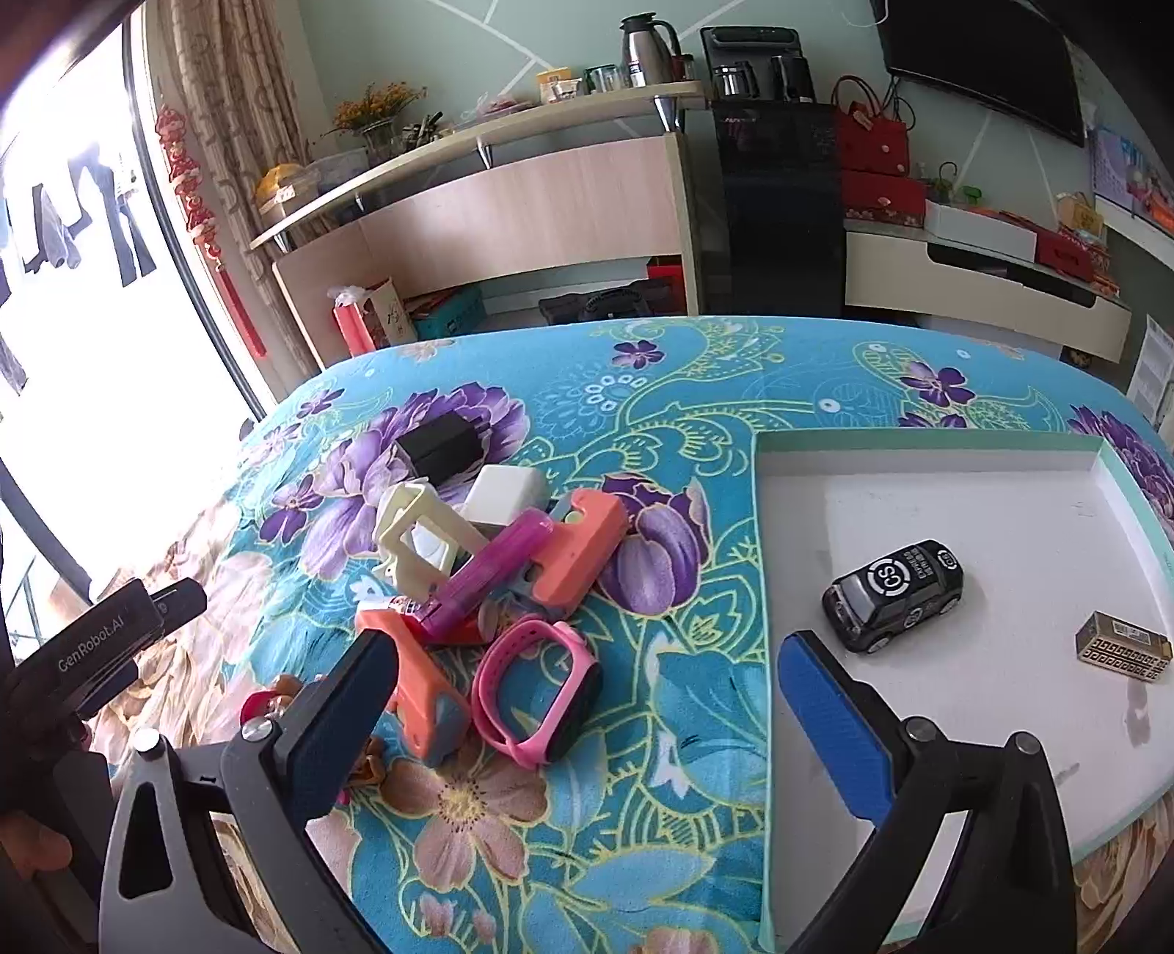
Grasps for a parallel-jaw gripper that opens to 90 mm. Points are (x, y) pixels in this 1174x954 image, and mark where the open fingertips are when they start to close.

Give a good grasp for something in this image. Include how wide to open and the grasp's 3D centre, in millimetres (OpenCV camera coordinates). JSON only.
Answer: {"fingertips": [[872, 559], [927, 647]], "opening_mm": 50, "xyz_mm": [135, 42, 156]}

